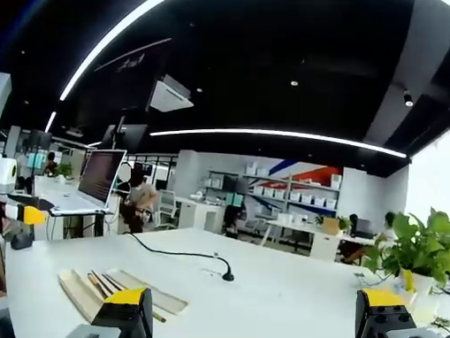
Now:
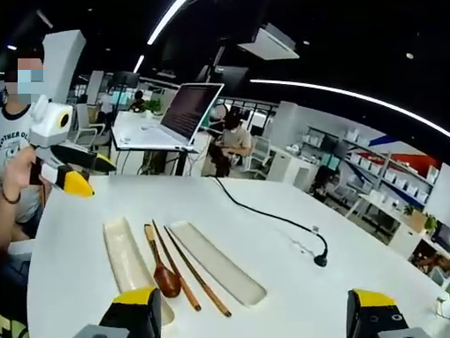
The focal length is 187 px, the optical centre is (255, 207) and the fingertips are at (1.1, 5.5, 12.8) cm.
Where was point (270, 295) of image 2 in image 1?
[190, 305]
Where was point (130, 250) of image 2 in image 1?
[83, 292]
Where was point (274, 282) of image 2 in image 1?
[193, 297]
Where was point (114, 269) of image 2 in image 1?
[76, 305]
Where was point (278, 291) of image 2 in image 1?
[198, 303]
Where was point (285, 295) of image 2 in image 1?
[203, 304]
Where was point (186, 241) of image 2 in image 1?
[121, 281]
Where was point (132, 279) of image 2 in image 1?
[91, 309]
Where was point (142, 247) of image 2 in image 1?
[92, 288]
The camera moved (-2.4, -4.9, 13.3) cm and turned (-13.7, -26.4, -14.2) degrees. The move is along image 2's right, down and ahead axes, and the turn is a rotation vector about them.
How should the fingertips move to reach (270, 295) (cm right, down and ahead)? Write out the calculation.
Match in image 1: (190, 305)
Lens distortion: too large to triangulate
Depth by eye ≈ 29.7 cm
Right of the camera ≈ 2.4 cm
Down from the camera ≈ 15.2 cm
From the fingertips = (right, down, depth) - fingertips = (2.4, 15.2, 29.7) - (1.1, 5.5, 12.8) = (1.3, 9.7, 16.9) cm
If I closed now, would that point be between the fingertips? no
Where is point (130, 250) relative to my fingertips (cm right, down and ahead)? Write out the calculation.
Match in image 1: (83, 292)
Lens distortion: too large to triangulate
Depth by eye ≈ 25.9 cm
Right of the camera ≈ -21.4 cm
Down from the camera ≈ 7.5 cm
From the fingertips = (right, down, depth) - fingertips = (-21.4, 7.5, 25.9) - (1.1, 5.5, 12.8) = (-22.5, 2.0, 13.1) cm
If I closed now, would that point be between the fingertips? no
